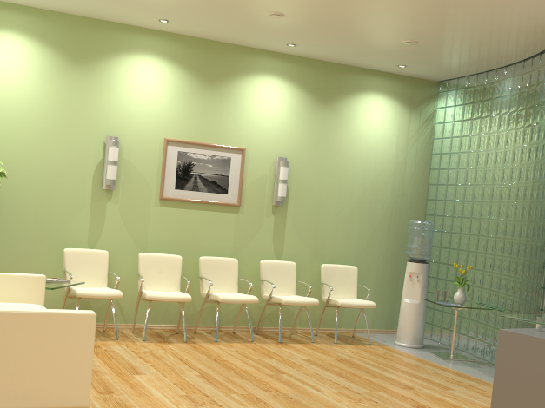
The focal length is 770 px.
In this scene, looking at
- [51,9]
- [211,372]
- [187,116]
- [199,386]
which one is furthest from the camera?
[187,116]

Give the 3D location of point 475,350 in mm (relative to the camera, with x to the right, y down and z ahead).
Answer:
(2358, 1701, 8930)

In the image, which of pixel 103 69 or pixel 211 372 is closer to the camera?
pixel 211 372

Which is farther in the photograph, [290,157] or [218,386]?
[290,157]

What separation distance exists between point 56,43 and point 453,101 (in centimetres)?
492

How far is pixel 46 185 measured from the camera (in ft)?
26.8

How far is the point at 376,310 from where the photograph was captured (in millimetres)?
9994

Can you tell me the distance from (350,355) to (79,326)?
13.7ft

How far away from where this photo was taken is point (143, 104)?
338 inches

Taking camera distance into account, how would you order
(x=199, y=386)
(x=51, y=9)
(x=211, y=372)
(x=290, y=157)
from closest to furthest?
(x=199, y=386) < (x=211, y=372) < (x=51, y=9) < (x=290, y=157)

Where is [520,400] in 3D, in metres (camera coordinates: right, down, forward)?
(0.99, 0.79, 3.07)

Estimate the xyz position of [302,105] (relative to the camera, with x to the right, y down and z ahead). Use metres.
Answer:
(0.37, -1.19, 9.43)

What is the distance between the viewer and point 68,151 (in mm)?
8251

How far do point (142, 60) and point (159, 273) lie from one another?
2366mm

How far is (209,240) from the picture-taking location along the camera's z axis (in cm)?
897

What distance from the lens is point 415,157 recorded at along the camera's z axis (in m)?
10.2

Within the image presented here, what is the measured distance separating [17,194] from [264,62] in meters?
3.24

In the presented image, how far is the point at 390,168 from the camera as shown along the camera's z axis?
32.8ft

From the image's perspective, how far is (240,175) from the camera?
29.9ft

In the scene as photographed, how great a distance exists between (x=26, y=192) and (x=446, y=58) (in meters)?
4.84

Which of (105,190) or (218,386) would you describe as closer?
(218,386)

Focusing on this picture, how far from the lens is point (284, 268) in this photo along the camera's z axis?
30.2 feet

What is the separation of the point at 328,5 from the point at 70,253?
12.0 feet
